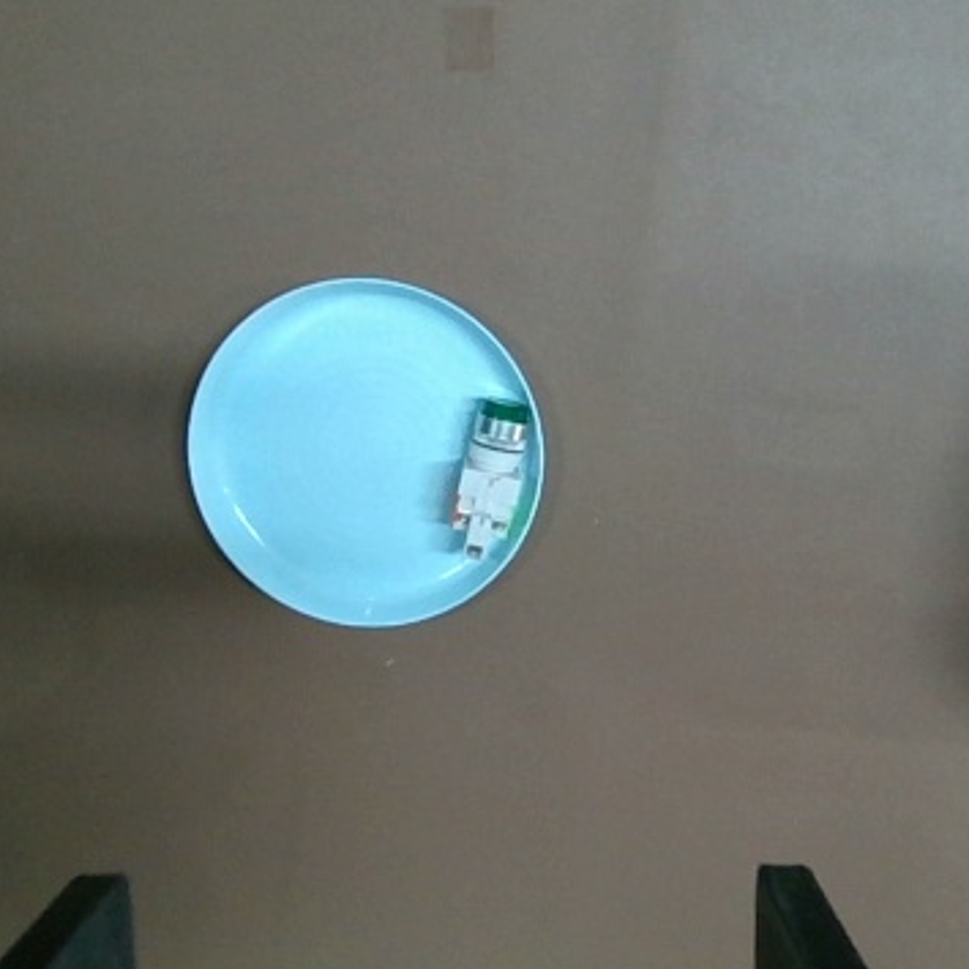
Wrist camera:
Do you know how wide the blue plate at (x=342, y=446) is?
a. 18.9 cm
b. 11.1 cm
a
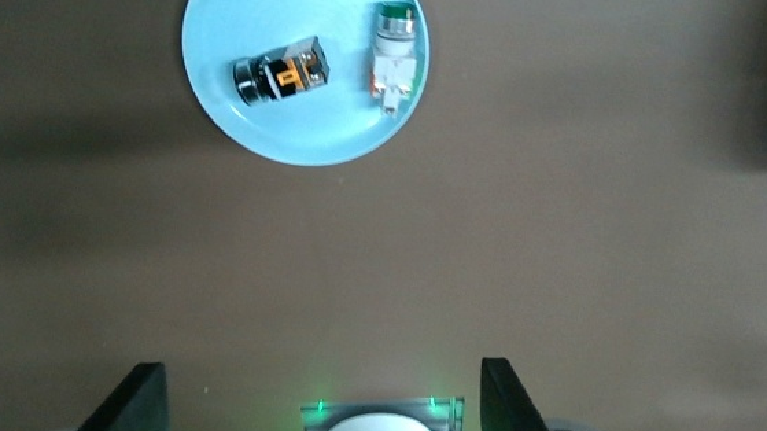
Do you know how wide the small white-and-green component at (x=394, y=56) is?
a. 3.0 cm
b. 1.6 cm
a
